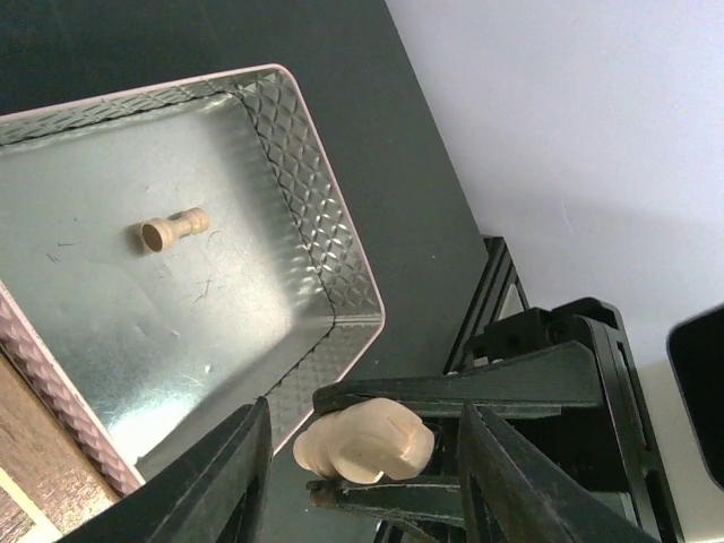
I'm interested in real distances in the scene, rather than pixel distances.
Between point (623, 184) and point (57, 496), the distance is 55.5cm.
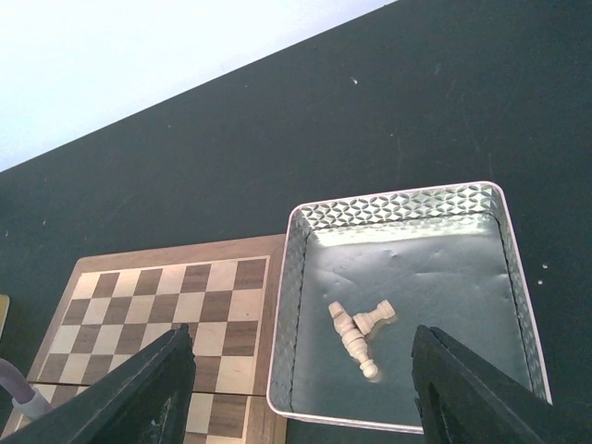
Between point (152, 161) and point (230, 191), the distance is 17.6cm.
